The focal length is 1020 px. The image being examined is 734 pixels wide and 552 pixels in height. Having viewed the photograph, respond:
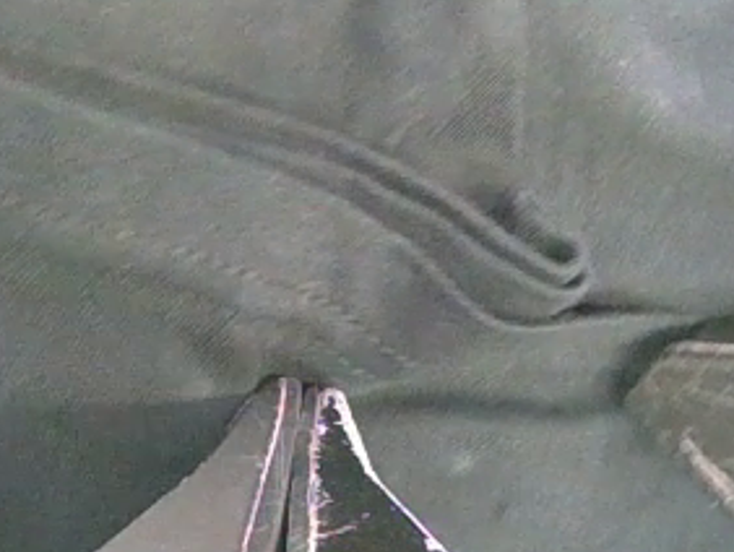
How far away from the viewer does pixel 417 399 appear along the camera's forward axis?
0.515 ft

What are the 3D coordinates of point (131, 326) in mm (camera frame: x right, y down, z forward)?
(-30, 6, 129)

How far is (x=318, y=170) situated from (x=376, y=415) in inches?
1.57

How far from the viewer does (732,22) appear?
16.7 cm

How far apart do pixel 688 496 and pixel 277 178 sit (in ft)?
0.347

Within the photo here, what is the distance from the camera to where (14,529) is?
5.22 inches

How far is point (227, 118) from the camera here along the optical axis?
13.3 cm

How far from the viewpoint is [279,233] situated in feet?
0.439

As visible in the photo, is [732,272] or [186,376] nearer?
[186,376]

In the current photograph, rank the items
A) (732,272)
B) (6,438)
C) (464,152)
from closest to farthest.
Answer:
1. (6,438)
2. (464,152)
3. (732,272)

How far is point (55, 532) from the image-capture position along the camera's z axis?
0.136 metres

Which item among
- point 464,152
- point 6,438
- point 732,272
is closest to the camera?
point 6,438

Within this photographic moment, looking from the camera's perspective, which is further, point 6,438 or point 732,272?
point 732,272

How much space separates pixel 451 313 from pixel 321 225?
0.026 metres

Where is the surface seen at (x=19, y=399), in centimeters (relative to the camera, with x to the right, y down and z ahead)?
(-4.4, 1.5, 12.7)

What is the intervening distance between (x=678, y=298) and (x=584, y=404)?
0.024m

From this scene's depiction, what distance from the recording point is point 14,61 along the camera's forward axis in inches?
4.75

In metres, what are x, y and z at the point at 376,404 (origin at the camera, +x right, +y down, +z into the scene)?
(0.001, 0.019, 0.154)

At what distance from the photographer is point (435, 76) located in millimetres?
144

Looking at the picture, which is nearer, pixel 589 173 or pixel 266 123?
pixel 266 123

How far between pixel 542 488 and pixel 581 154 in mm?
57

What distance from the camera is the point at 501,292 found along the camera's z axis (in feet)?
0.503
